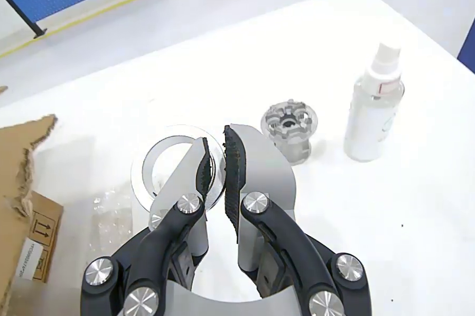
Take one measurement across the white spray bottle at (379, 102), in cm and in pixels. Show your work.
Actual span ≈ 3.9 cm
Endpoints: (352, 93), (397, 109)
Apparent span = sqrt((397 - 352)^2 + (109 - 93)^2) = 48 px
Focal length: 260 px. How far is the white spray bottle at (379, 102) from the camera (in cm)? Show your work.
Distance from the camera = focal length * actual span / apparent span = 260 * 3.9 / 48 = 21.1 cm
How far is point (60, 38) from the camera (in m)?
2.380
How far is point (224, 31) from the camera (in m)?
0.494
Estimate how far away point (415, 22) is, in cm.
131.9
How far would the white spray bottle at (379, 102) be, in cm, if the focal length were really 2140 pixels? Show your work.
Distance from the camera = focal length * actual span / apparent span = 2140 * 3.9 / 48 = 173.9 cm
